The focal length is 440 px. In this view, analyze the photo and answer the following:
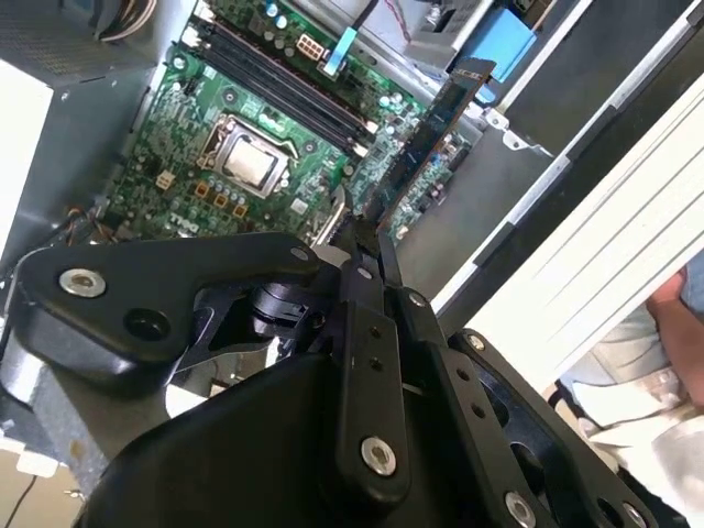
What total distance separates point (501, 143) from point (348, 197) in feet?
0.421

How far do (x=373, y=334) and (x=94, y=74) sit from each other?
258mm

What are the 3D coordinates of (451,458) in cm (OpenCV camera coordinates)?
(1.7, 3.3, 7.4)

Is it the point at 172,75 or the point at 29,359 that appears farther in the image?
the point at 172,75

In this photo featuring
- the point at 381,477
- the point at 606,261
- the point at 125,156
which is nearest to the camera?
the point at 381,477

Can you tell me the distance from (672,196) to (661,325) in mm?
533

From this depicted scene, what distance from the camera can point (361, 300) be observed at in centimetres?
11.0

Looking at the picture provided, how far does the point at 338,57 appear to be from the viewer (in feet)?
1.058

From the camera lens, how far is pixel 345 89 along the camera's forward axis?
348 mm

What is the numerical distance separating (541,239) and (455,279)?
5.4 centimetres

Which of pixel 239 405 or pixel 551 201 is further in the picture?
pixel 551 201

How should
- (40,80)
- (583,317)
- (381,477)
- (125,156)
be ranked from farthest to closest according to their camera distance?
(583,317) → (125,156) → (40,80) → (381,477)

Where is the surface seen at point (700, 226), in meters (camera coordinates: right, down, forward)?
(0.367, -0.039, 0.453)

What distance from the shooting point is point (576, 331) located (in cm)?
52.2

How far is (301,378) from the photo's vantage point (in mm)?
80

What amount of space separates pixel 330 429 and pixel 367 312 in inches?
1.33

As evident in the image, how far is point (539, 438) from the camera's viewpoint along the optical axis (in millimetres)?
93

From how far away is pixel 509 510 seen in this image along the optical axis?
0.206ft

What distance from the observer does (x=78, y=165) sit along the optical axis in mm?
294

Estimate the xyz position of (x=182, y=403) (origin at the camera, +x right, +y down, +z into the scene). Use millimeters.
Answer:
(-111, 92, 285)

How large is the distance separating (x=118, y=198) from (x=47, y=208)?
10.6cm

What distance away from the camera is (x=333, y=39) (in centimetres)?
33.9

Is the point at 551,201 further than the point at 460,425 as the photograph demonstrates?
Yes
